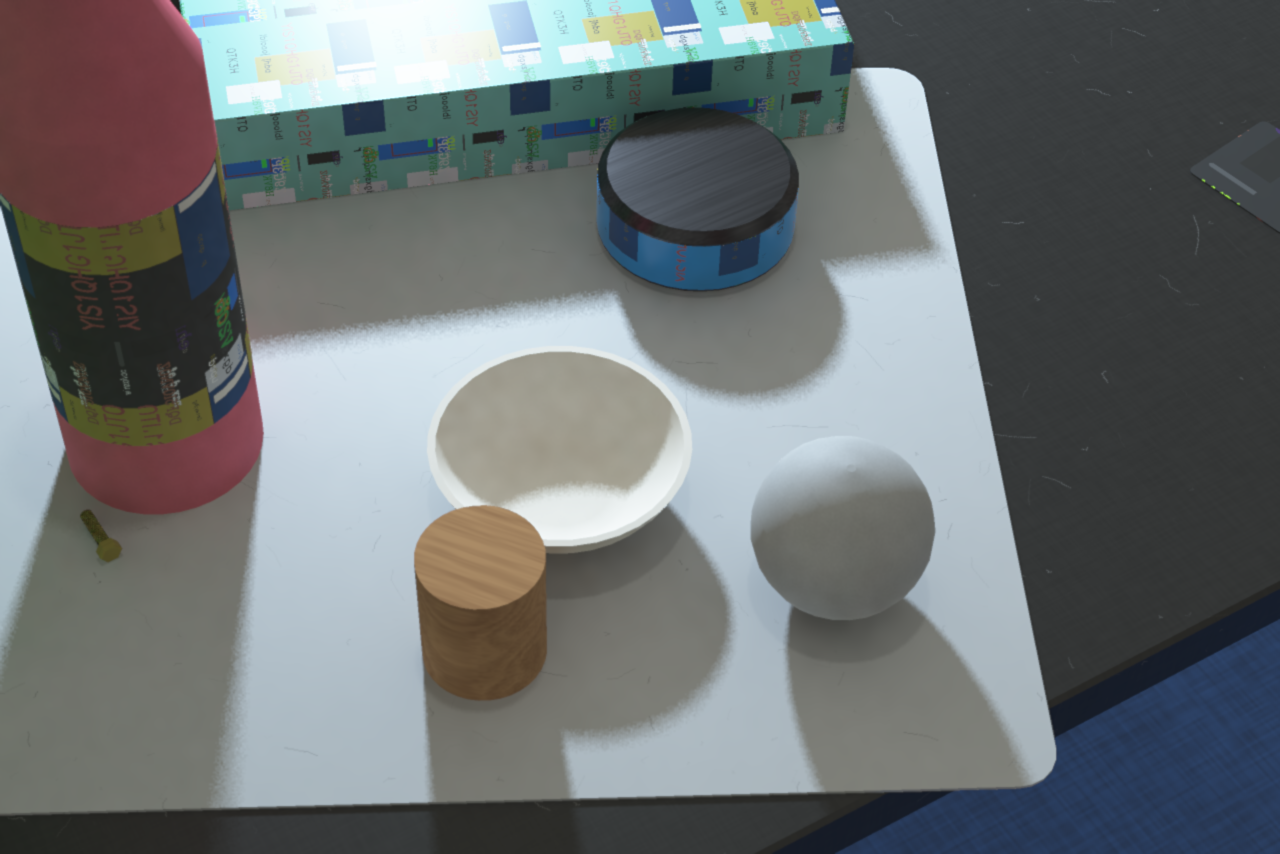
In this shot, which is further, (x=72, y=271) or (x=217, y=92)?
(x=217, y=92)

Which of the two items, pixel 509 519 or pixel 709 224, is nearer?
pixel 509 519

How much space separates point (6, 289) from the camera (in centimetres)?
90.9

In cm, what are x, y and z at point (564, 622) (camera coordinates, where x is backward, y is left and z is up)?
(-80.3, 2.8, -7.2)

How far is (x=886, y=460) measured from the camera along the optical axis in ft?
2.541

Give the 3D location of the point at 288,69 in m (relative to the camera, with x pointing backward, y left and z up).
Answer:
(-0.927, 0.149, 0.152)

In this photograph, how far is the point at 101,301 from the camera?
0.745m

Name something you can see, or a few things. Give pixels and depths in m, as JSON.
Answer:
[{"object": "can", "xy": [696, 199], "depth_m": 0.903}, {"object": "ball", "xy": [842, 527], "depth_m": 0.759}]

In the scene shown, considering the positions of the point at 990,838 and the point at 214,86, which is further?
the point at 990,838

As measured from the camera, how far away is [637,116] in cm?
95.2

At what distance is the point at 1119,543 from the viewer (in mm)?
835

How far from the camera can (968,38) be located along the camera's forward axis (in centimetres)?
103.5

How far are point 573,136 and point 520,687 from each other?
27.9cm

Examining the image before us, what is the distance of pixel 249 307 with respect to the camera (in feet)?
2.969

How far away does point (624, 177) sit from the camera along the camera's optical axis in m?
0.911

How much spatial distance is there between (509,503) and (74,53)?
0.809ft

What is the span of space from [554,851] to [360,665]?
0.339 ft

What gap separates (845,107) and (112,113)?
0.386 m
